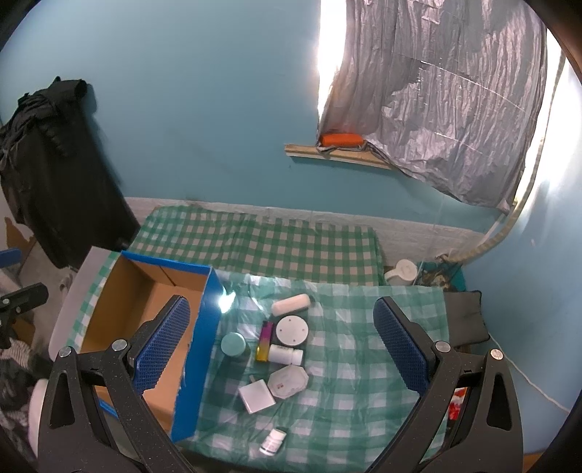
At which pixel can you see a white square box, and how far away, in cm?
(256, 396), 29.6 cm

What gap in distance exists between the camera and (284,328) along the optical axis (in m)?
0.37

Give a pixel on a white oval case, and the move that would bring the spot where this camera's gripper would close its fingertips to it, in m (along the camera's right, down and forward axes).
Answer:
(291, 304), offset (0.017, 0.090, 0.268)

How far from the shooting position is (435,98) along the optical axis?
0.51m

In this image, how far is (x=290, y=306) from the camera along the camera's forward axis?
0.40 meters

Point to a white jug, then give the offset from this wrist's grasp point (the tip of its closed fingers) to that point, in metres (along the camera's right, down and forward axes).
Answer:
(402, 271), offset (0.581, 0.136, 0.832)

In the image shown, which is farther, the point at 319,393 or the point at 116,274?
the point at 116,274

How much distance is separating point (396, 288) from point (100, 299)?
0.61 m

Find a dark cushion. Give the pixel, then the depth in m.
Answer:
[466,316], 0.739 m

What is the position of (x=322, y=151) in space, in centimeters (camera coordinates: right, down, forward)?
(13.9, -28.5, 71.4)

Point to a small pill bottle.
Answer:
(272,441)

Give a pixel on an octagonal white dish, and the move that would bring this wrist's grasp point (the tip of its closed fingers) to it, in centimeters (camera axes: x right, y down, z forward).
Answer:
[288,380], offset (1.1, 20.5, 19.0)

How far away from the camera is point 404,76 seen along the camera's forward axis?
513 millimetres

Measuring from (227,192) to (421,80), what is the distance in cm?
91.5

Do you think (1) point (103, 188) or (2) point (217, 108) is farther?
(1) point (103, 188)

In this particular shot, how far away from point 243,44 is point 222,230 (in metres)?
0.77

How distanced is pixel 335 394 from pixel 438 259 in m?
1.13

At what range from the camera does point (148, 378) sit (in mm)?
63

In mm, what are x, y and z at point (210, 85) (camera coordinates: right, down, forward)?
(-241, -507, 609)

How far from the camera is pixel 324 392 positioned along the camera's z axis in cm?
31.7

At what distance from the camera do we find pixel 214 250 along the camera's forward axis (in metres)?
0.94

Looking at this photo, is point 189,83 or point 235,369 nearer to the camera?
point 235,369

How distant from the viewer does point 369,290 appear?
44.1 centimetres
